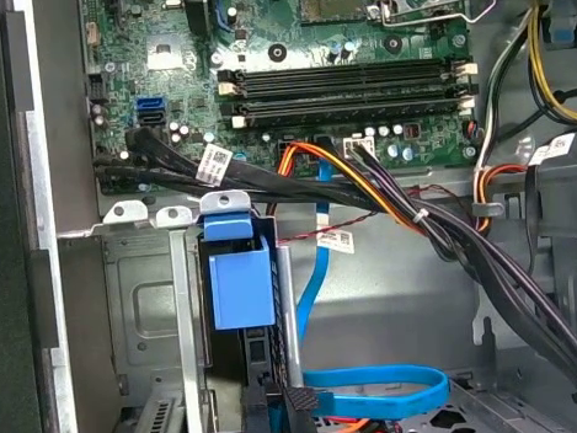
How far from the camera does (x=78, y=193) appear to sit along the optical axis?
0.816 ft

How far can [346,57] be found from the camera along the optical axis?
319 millimetres

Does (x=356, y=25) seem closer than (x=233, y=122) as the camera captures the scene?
No

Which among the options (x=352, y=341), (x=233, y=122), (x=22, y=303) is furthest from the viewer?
(x=352, y=341)

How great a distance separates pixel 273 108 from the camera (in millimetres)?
301

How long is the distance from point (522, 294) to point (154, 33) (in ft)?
0.843

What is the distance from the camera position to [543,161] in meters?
0.264

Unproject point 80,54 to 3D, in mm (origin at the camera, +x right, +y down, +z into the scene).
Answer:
(-127, -99, 288)

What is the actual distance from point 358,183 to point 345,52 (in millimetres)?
101

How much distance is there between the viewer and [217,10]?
29.1 centimetres

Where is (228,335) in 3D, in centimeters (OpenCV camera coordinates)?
(-2.2, 4.3, 17.3)

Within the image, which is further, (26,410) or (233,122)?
(233,122)

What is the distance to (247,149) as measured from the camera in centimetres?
30.9

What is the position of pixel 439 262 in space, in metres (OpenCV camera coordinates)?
(0.104, 0.032, 0.347)

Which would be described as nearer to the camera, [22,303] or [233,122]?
[22,303]

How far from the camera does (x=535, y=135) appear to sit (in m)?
0.344

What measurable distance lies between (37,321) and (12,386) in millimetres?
21

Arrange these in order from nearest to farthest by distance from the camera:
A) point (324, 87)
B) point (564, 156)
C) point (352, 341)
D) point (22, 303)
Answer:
point (22, 303) → point (564, 156) → point (324, 87) → point (352, 341)

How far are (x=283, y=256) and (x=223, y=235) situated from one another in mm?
28

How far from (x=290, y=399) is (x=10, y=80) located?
133mm

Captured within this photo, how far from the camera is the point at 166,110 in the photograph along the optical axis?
30.3 centimetres

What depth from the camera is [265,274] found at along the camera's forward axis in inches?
6.73

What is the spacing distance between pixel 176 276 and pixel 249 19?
0.205 metres
